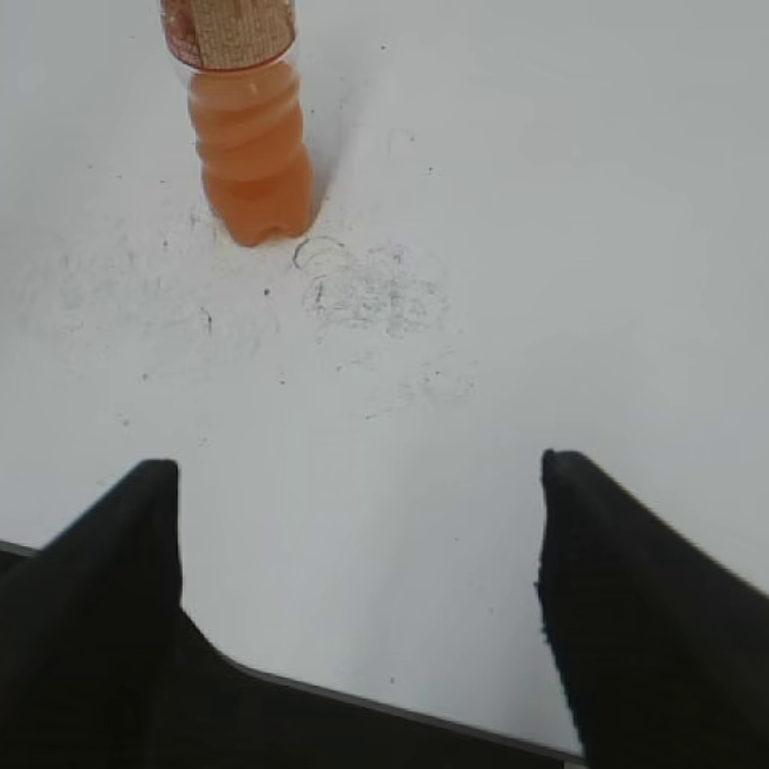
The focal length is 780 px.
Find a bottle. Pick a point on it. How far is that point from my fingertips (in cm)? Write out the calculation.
Where the fingertips would meet: at (361, 519), depth ≈ 12.1 cm
Bottle: at (231, 47), depth ≈ 32.3 cm
Ahead = object depth - fingertip depth = 32.3 - 12.1 = 20.2 cm
Right of the fingertips ≈ -5.5 cm
Down from the fingertips ≈ -15.1 cm
Straight-line distance = √(ahead² + right² + down²) = √(20.2² + (-5.5)² + (-15.1)²) = 25.8 cm
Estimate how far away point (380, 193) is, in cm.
46.1
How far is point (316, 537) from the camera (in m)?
0.341
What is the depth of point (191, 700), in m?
0.306
